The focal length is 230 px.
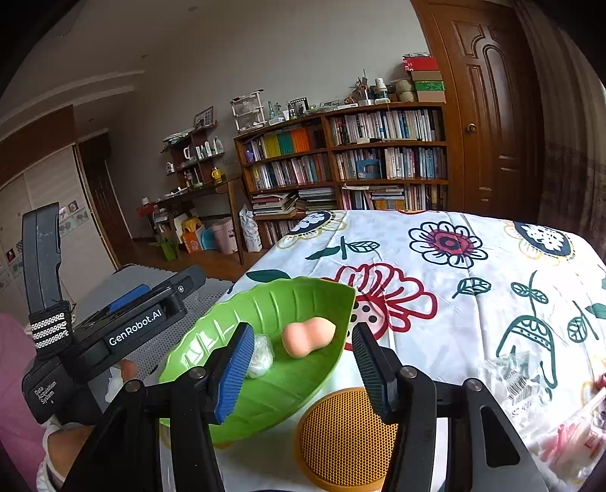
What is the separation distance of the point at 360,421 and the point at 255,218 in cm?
203.0

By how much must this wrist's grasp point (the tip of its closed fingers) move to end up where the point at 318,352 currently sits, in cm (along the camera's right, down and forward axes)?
(1.4, 5.4, 10.6)

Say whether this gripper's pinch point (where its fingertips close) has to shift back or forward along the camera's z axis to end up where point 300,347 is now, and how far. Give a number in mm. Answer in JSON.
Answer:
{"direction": "forward", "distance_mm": 100}

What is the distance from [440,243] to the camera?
36.0 cm

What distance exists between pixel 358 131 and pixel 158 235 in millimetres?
2821

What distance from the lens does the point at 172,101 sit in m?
1.897

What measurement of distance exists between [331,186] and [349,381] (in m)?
1.587

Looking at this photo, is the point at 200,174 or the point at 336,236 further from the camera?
the point at 200,174

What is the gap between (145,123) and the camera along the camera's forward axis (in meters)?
2.240

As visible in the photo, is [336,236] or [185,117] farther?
[185,117]

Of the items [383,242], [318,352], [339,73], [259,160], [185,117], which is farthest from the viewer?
[185,117]

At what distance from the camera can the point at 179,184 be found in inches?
90.30

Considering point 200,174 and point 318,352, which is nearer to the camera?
point 318,352

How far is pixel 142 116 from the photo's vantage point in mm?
2196

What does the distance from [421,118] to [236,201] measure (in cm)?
161.9

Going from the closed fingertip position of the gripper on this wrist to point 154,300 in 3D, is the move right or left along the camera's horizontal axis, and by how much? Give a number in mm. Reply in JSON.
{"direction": "left", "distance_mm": 82}

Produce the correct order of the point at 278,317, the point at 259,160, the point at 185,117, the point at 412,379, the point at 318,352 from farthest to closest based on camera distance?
the point at 185,117, the point at 259,160, the point at 278,317, the point at 318,352, the point at 412,379

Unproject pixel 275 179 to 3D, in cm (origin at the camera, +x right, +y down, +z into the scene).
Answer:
(-24.2, -72.5, 183.6)

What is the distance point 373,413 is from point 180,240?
288.0 cm

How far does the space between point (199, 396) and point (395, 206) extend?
1660 millimetres

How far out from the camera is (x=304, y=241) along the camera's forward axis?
1.552ft

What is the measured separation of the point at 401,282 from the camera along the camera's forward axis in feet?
1.002

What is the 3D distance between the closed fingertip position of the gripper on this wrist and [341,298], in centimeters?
13.8

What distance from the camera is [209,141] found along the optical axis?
6.572ft

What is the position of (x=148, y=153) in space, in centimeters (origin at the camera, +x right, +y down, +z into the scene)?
(-222.3, -160.6, 248.5)

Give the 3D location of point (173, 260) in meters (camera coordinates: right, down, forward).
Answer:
(-1.560, -0.070, 2.459)

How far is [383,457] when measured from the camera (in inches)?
3.26
